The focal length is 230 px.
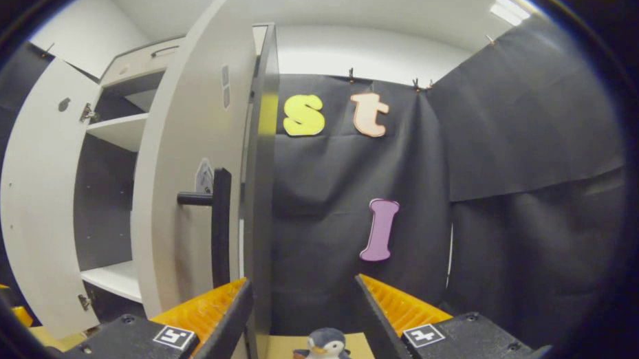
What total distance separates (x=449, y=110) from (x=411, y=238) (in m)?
0.678

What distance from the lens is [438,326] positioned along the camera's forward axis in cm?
6.5

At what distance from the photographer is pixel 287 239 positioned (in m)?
0.831

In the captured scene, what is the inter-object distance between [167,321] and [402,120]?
1.087 metres

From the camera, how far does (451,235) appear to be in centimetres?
81.8

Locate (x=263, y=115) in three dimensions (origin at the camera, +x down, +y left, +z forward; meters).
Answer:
(-0.149, 0.110, 0.422)

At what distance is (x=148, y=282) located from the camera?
0.288 ft

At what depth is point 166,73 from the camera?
0.113 metres

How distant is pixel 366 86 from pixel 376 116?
0.214 metres

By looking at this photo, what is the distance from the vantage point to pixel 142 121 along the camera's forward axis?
351 millimetres

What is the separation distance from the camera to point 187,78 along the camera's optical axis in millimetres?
128

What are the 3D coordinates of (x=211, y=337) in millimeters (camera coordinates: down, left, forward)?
(79, 46, 64)

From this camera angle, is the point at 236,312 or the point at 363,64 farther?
the point at 363,64

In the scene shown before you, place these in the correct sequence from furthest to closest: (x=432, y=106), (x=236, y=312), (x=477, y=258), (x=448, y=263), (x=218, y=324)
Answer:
(x=432, y=106) > (x=448, y=263) > (x=477, y=258) > (x=236, y=312) > (x=218, y=324)

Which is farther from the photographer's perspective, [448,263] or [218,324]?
[448,263]

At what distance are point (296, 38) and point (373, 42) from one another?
0.480m

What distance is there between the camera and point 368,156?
0.915 m

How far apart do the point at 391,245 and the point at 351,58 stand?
3.702 ft

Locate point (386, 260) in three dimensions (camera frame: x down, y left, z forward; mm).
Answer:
(371, -284, 824)

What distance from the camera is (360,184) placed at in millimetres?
890

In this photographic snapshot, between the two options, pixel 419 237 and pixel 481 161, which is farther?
pixel 419 237

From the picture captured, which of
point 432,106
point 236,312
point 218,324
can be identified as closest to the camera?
point 218,324

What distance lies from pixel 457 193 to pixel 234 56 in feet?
3.059
